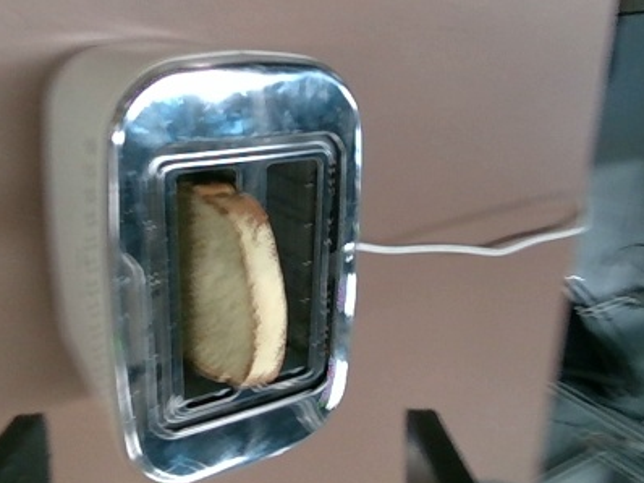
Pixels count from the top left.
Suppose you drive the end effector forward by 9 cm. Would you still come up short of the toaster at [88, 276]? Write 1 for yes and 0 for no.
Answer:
1
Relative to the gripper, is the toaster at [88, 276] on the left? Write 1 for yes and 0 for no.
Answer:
1
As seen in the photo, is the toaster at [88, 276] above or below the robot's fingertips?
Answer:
above
